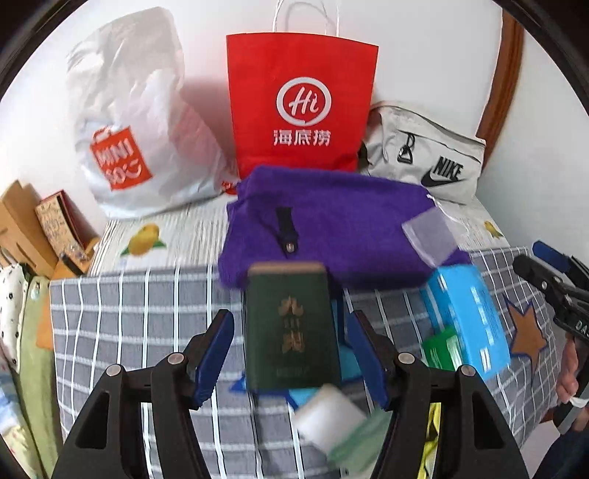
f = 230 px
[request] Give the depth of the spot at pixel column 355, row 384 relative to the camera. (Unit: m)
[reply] The camera sees the spot at pixel column 355, row 384 at a depth of 0.208 m.
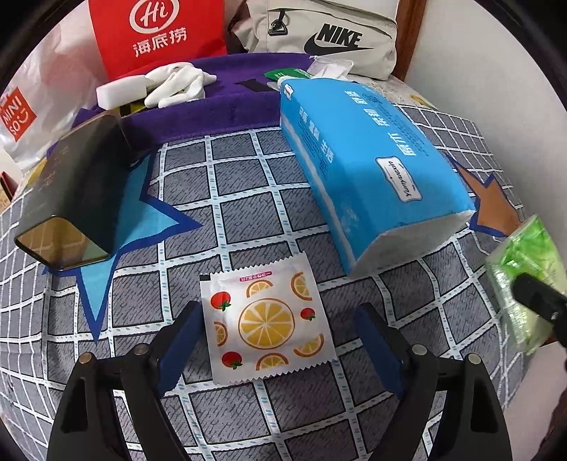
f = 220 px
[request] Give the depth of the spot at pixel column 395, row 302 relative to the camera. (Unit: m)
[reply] The camera sees the spot at pixel column 395, row 302 at a depth of 0.118 m.
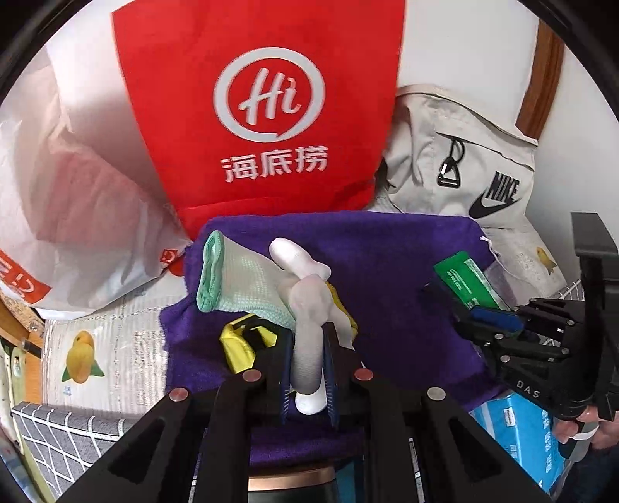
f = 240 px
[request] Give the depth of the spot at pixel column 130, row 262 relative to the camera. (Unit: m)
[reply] The camera sees the spot at pixel column 130, row 262 at a depth of 0.190 m.
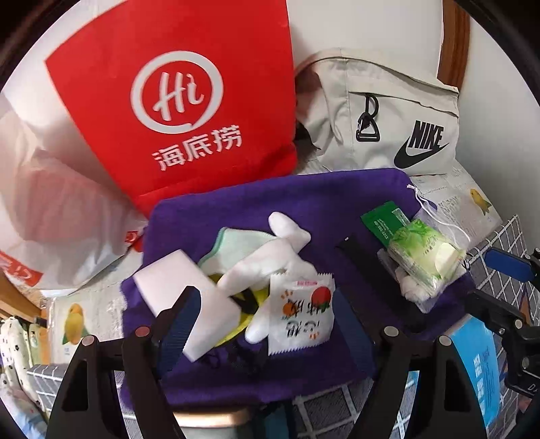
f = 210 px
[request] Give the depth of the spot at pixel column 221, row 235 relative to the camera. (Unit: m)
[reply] The camera sees the spot at pixel column 221, row 235 at a depth of 0.215 m.
